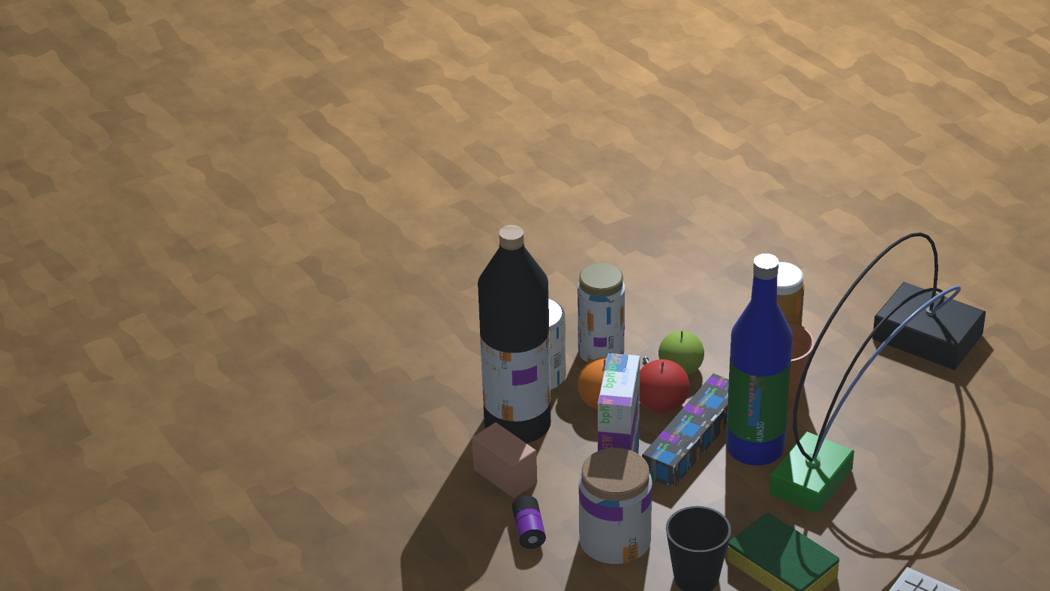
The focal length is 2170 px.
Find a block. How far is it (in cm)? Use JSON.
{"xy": [505, 460], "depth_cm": 270.9}
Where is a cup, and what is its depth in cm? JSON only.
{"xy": [697, 547], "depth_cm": 262.8}
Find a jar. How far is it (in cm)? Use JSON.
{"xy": [615, 505], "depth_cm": 257.7}
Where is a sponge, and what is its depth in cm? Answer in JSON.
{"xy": [782, 556], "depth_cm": 260.2}
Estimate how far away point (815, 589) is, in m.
2.587
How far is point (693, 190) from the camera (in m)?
3.244
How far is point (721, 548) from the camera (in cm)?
255.4
